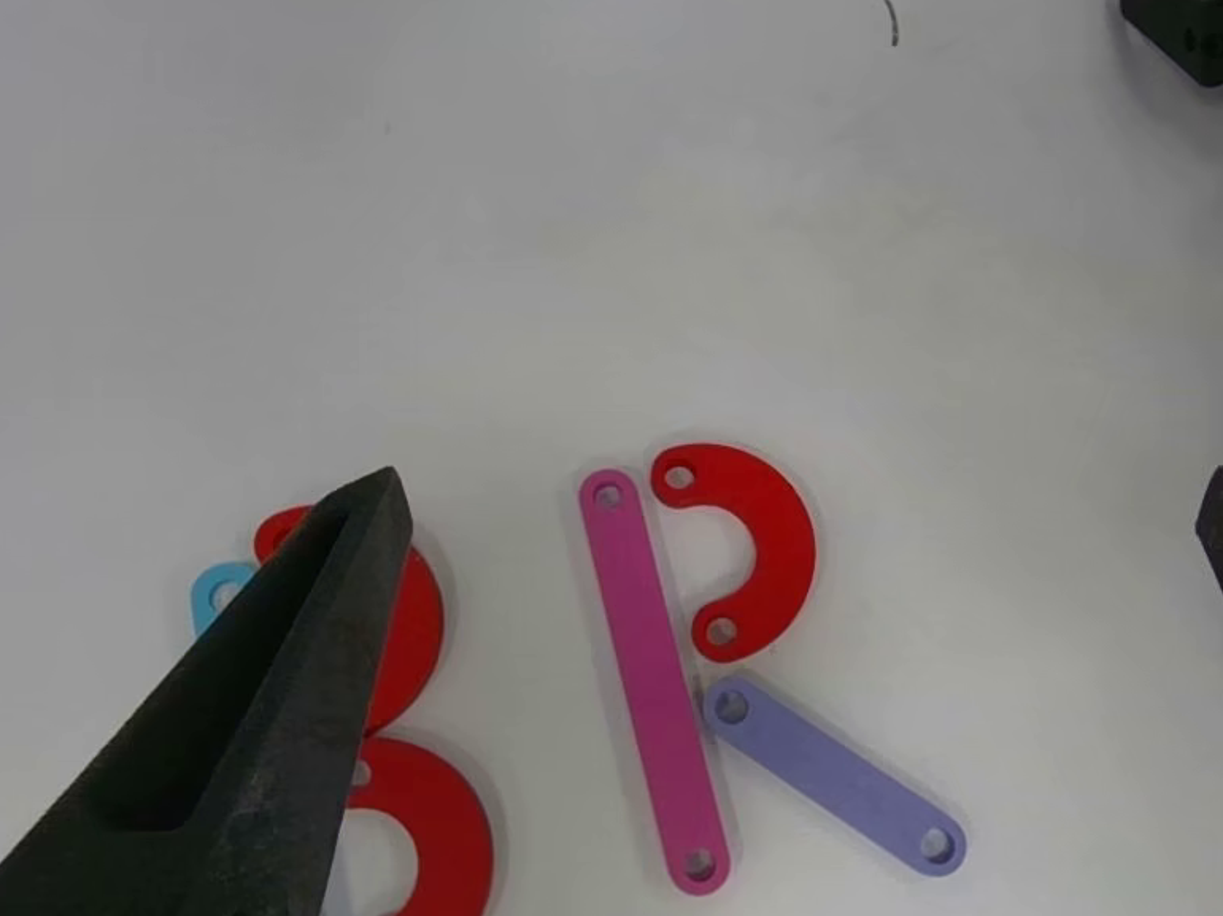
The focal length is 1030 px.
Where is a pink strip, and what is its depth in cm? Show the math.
Pixel: (612, 511)
Edge pixels: (605, 470), (706, 893)
Apparent size = sqrt((706 - 605)**2 + (893 - 470)**2) = 435 px
Physical size ~ 13.0 cm
Depth = focal length * physical size / apparent size = 1030 * 13.0 / 435 = 30.8 cm
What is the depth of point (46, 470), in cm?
32.0
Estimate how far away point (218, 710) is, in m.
0.09
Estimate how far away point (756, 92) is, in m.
0.37
